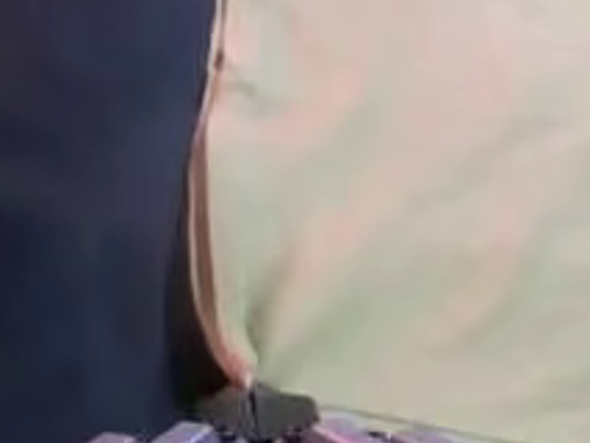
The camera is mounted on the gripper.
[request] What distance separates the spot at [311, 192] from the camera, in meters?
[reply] It's roughly 0.316 meters from the lens.
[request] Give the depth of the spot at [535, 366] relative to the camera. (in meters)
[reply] Close to 0.279 meters.
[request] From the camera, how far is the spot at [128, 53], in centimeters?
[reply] Roughly 35.9 centimeters from the viewpoint.
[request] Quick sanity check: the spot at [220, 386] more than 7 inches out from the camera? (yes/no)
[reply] yes
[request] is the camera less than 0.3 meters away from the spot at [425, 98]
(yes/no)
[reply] no
